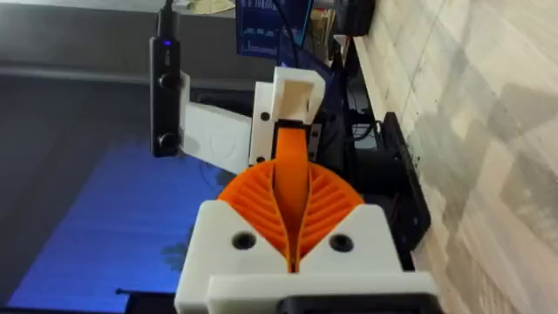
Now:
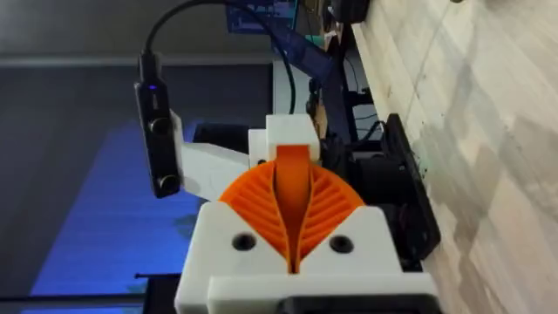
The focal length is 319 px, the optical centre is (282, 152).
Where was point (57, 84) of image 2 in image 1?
[66, 94]
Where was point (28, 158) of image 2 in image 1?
[26, 163]
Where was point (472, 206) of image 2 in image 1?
[463, 181]
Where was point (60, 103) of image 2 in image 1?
[66, 112]
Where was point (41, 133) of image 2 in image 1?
[43, 140]
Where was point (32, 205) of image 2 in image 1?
[22, 210]
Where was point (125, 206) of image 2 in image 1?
[117, 218]
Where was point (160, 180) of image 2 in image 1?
[160, 138]
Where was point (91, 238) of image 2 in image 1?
[77, 249]
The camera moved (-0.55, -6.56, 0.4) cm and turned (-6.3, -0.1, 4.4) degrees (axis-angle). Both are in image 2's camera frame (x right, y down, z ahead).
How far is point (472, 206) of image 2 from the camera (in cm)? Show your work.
Same point in image 1: (463, 181)
Lens distortion: small
Without the rotation = (463, 181) rotated by (6.3, 0.1, -4.4) degrees = (464, 132)
Parallax in y = 132 − 206 = -74 px
Pixels from centre = 132 − 152 = -20 px
Depth = (focal length × move down − pixels from centre × move ahead) / parallax = (319 × (-6.56) − (-20) × 0.4) / (-74) = (-2092.64 − (-8)) / (-74) = -2084.64 / (-74) = 28.2 cm
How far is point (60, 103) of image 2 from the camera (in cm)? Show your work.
Same point in image 1: (66, 112)
Lens distortion: small
Without the rotation = (66, 112) rotated by (6.3, 0.1, -4.4) degrees = (59, 93)
Parallax in y = 93 − 103 = -10 px
Pixels from centre = 93 − 152 = -59 px
Depth = (focal length × move down − pixels from centre × move ahead) / parallax = (319 × (-6.56) − (-59) × 0.4) / (-10) = (-2092.64 − (-23.6)) / (-10) = -2069.04 / (-10) = 206.9 cm
